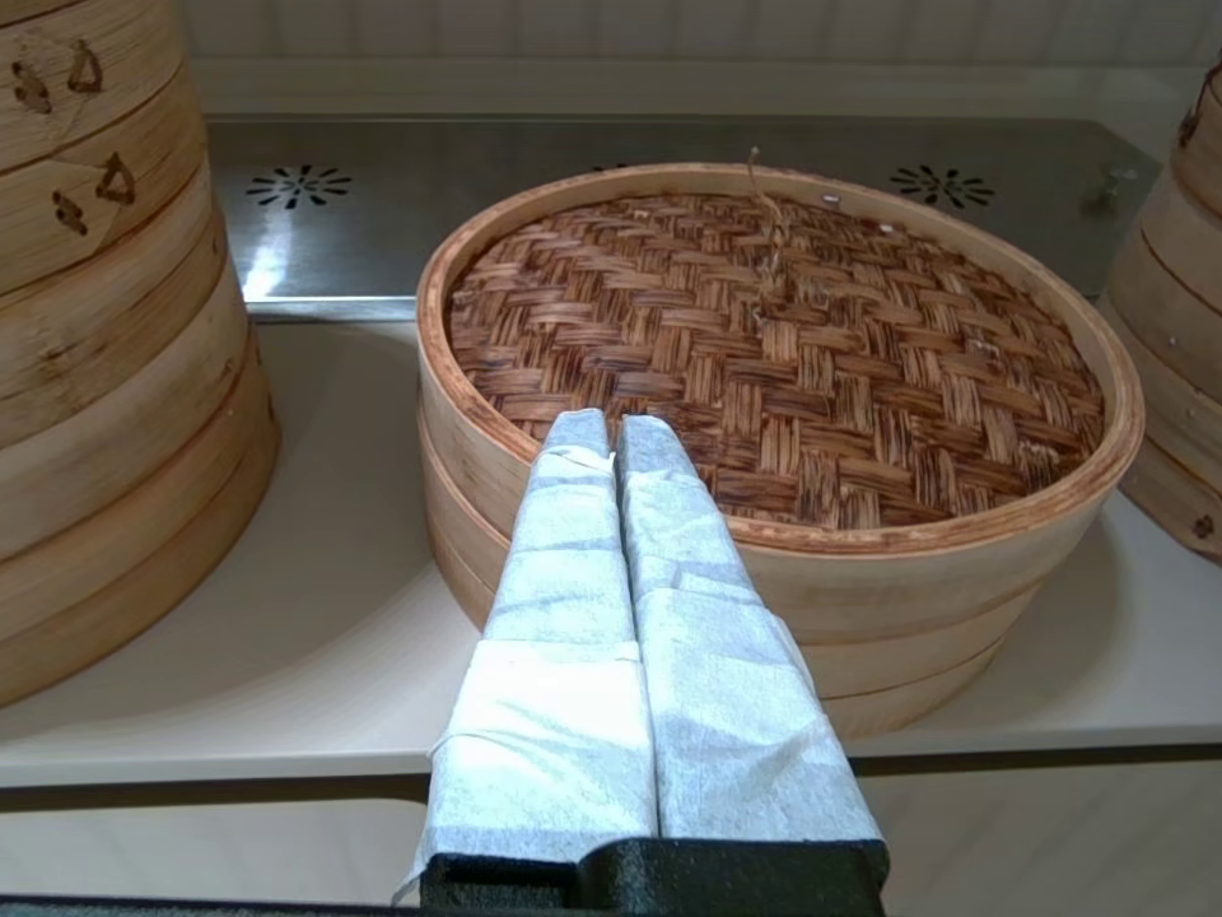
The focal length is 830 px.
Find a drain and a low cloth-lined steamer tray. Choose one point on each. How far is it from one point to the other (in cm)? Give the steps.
Drain: pixel (285, 186), depth ≈ 59.8 cm
Low cloth-lined steamer tray: pixel (885, 377), depth ≈ 29.1 cm
Gap in the image plane ≈ 35.2 cm
Depth gap = 59.8 - 29.1 = 30.7 cm
Distance = sqrt(gap in the image plane^2 + depth gap^2) = sqrt(35.2^2 + 30.7^2) = 46.7 cm
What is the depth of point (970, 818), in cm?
34.8
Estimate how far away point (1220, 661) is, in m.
0.33
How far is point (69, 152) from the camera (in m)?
0.25
